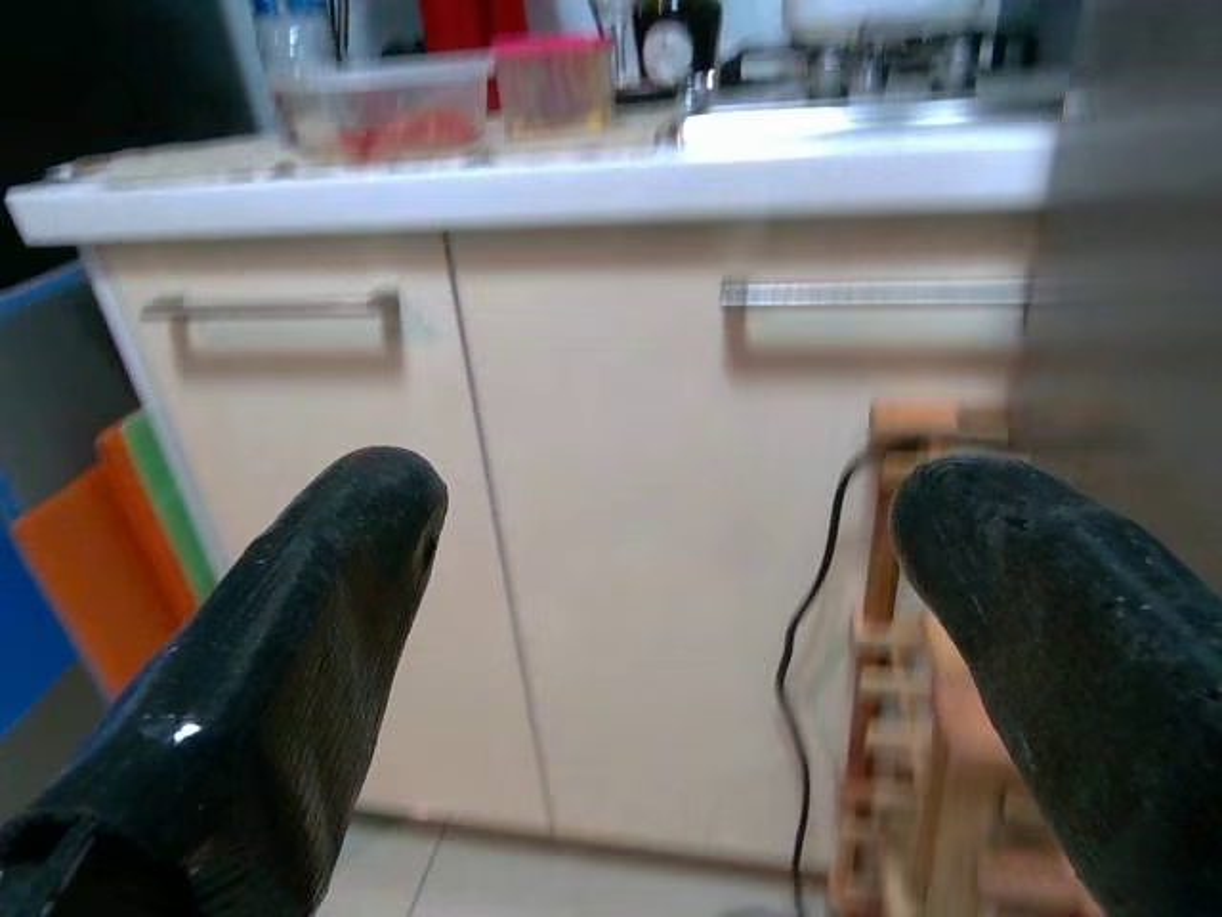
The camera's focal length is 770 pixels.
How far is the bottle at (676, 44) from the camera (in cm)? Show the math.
Real size ~ 8.7 cm
Edge pixels: (638, 44), (716, 44)
Apparent size = 716 - 638 = 78 px
Depth = focal length * real size / apparent size = 770 * 8.7 / 78 = 85.9 cm
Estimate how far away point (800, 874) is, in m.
0.82
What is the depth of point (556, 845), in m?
0.90
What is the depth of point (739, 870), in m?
0.85
